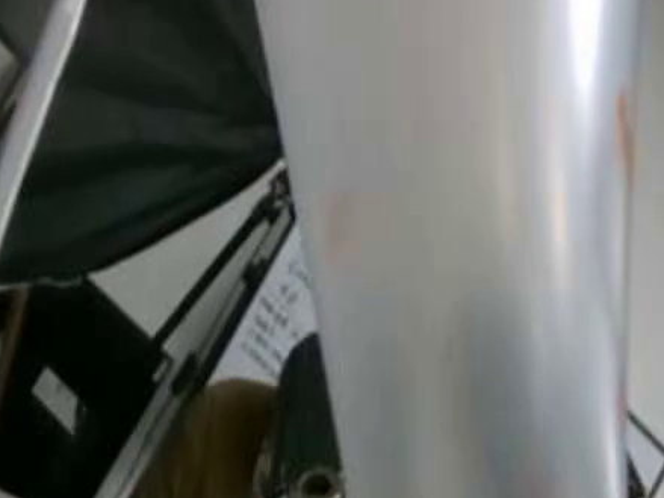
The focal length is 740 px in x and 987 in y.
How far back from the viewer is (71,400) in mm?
2528

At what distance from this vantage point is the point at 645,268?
2543mm

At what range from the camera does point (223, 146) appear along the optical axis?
1139 millimetres

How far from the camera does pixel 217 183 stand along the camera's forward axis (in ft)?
3.775

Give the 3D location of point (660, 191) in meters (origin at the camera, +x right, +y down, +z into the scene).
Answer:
(1.187, -0.155, 2.602)

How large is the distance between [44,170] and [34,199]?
32 mm

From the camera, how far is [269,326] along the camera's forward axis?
228.4cm

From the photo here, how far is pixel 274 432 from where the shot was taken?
55.64 inches

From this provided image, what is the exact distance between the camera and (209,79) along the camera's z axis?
109.9cm

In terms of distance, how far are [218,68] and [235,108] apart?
5.4cm

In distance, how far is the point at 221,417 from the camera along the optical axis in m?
1.476

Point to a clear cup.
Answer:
(459, 258)

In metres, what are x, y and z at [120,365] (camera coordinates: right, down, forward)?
(-0.703, 0.294, 2.455)
